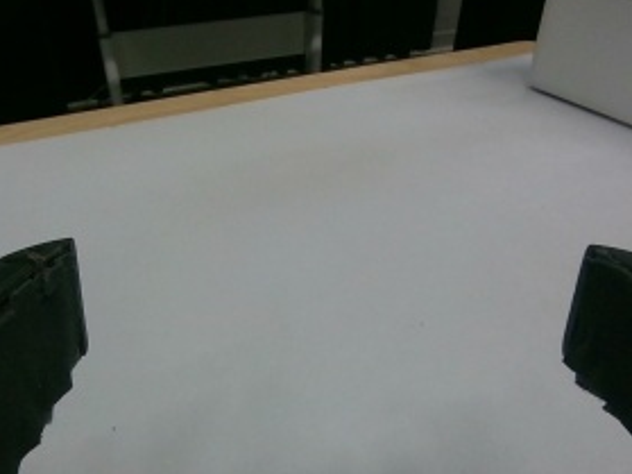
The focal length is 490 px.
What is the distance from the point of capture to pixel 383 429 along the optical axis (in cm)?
17.8

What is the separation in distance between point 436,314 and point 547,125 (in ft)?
0.850

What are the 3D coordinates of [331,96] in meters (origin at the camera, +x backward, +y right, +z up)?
(-0.454, 0.014, 0.129)

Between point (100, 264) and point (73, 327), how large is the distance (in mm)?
174

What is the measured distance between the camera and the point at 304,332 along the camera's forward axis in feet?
0.704

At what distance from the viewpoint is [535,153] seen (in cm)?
37.0

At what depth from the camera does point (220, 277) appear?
0.240 m

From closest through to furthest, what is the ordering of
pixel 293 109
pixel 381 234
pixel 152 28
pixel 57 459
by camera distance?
pixel 57 459
pixel 381 234
pixel 293 109
pixel 152 28

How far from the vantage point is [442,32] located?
257.7 cm

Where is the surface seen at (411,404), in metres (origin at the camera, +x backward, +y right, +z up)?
(-0.188, 0.035, -0.063)

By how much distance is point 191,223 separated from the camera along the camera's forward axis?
0.906ft

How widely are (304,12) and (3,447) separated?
1.895 m

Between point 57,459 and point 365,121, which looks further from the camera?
point 365,121

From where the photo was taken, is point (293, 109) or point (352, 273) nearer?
point (352, 273)

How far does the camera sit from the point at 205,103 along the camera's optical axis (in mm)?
475

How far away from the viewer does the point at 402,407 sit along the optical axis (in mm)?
187

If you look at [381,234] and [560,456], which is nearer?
[560,456]

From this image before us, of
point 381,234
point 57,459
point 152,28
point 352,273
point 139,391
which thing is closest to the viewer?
point 57,459

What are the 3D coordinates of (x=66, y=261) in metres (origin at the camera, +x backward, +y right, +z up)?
(-0.080, -0.042, -0.004)

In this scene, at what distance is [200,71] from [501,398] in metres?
1.818

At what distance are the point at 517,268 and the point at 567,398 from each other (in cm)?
7.9

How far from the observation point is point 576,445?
0.179 metres

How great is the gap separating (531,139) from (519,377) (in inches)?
9.59
